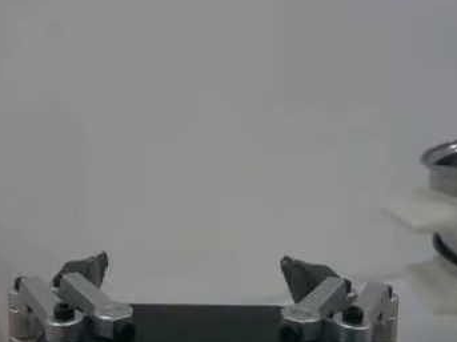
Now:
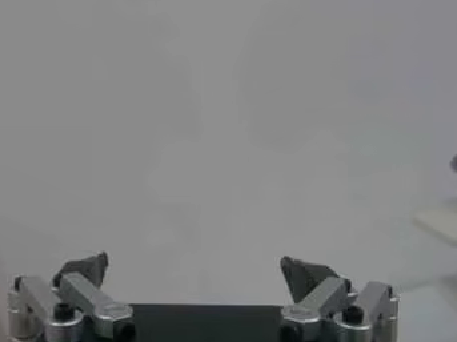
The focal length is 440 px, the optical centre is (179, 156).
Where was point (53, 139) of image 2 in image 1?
[44, 121]
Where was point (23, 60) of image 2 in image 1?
[15, 42]
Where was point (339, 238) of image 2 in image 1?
[318, 228]
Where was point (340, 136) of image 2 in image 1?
[324, 129]
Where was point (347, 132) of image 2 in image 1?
[330, 125]
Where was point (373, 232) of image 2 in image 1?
[352, 223]
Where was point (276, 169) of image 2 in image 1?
[260, 159]
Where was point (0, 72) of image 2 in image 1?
out of view
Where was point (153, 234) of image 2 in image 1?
[139, 218]
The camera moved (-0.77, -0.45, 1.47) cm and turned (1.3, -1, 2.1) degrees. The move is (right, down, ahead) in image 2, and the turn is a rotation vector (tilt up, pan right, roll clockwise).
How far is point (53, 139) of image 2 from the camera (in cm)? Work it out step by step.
Same point in image 1: (44, 121)
Lens distortion: small
Without the rotation = (44, 121) rotated by (-1.3, 1, -2.1) degrees = (52, 136)
Shift in y = 136 − 139 = -3 px, too small to triangulate
Depth ≈ 66.4 cm
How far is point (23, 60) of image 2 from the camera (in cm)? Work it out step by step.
Same point in image 1: (15, 42)
Lens distortion: small
Without the rotation = (15, 42) rotated by (-1.3, 1, -2.1) degrees = (21, 59)
Shift in x = 21 − 23 = -2 px, too small to triangulate
Depth ≈ 66.0 cm
